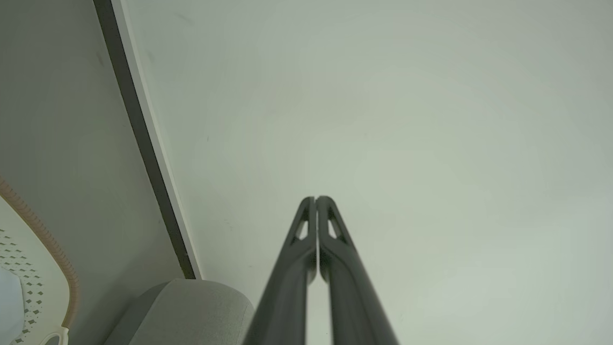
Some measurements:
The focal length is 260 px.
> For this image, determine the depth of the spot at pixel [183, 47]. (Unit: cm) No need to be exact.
60 cm
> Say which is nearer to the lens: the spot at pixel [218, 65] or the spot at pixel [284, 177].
the spot at pixel [218, 65]
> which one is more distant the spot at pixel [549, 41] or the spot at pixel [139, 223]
the spot at pixel [139, 223]
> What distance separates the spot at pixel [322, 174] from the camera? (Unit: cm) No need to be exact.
73 cm
